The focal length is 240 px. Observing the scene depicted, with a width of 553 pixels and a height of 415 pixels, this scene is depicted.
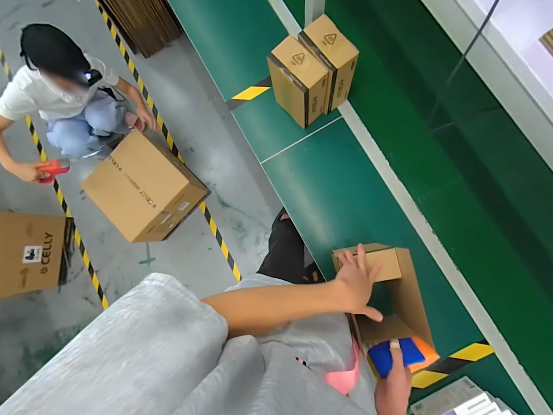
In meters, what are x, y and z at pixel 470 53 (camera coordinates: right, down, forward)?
(0.274, -0.217, 0.340)

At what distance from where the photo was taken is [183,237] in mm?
1575

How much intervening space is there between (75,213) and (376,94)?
6.607 ft

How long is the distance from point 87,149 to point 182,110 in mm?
664

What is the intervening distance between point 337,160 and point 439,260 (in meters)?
0.43

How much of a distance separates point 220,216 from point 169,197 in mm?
381

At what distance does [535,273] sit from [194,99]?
75.71 inches

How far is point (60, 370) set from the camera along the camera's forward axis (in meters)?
0.18

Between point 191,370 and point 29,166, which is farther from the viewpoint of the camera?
point 29,166

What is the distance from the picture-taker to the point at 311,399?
1.021ft

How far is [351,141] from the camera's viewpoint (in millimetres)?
775

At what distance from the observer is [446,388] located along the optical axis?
63.6cm

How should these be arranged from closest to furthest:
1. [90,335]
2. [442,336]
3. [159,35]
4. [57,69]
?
[90,335], [442,336], [57,69], [159,35]

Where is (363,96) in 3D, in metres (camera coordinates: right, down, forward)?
(0.290, -0.369, 0.801)

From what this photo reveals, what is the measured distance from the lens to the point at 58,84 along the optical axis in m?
1.16

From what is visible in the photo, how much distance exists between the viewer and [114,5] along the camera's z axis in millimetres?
1404

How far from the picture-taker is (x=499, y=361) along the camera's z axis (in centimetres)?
65.0

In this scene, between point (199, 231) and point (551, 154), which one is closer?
point (551, 154)

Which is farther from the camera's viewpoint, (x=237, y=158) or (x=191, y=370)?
(x=237, y=158)

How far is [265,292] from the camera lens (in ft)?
1.31

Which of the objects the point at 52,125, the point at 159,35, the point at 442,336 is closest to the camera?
the point at 442,336

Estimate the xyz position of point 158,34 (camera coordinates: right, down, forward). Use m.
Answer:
(-0.814, -1.194, 1.668)

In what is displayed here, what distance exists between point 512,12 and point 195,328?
535mm
